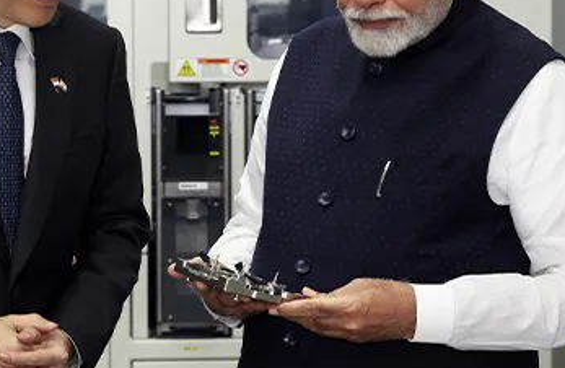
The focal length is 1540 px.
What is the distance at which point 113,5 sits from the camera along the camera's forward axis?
4.20m

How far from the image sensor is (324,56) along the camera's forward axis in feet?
7.95

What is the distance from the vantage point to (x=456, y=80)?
226 centimetres

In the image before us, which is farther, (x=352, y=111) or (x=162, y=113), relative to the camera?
(x=162, y=113)

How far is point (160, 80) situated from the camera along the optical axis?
13.9ft

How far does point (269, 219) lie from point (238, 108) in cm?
190

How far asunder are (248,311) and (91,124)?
370mm

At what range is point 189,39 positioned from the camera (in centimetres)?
422

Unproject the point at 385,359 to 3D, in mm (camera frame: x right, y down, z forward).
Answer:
(146, 250, 2209)

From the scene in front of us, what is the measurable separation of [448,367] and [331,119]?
409 millimetres

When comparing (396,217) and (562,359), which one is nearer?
(396,217)

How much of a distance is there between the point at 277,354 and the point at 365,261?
20 cm

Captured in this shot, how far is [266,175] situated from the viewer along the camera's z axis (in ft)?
7.88

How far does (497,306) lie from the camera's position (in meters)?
2.09

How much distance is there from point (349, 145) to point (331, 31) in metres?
0.25

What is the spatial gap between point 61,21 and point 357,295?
0.65 m

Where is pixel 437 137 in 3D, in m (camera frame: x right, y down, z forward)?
(0.22, -0.07, 2.23)

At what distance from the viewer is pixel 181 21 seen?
166 inches

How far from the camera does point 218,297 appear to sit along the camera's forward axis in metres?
2.16

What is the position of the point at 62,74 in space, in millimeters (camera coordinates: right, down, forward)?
(-324, -162, 2261)
